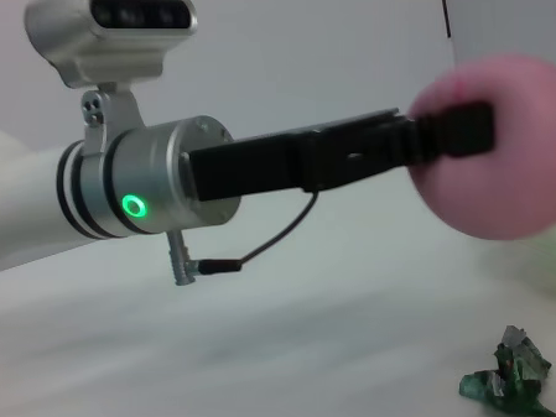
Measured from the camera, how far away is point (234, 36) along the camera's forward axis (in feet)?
2.753

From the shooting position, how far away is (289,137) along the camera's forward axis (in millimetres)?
315

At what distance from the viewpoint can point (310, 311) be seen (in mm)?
536

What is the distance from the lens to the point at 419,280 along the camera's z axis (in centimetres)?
54.5

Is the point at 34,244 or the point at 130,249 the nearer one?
the point at 34,244

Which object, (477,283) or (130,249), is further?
(130,249)

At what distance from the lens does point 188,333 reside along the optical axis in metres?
0.548

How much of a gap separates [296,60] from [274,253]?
28.9cm

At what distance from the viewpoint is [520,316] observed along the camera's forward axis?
1.516 ft

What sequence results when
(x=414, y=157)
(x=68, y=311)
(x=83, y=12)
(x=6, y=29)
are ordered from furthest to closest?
1. (x=6, y=29)
2. (x=68, y=311)
3. (x=83, y=12)
4. (x=414, y=157)

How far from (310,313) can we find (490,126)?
0.276 meters

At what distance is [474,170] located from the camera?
28.9 cm

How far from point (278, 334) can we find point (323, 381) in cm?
7.9

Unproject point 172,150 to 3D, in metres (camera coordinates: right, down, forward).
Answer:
(-0.049, -0.027, 0.351)

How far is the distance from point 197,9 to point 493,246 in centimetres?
43.1

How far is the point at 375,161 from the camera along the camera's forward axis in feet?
1.013

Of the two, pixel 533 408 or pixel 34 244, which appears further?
pixel 34 244

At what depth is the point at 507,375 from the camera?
37.6 cm

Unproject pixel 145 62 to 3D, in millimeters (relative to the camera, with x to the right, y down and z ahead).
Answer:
(-69, -76, 395)

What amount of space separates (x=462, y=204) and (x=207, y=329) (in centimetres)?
29.4

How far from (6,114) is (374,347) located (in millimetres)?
507

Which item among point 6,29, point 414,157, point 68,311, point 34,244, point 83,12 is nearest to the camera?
point 414,157

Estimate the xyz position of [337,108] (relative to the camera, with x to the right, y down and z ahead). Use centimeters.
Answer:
(7.1, -11.9, 89.3)
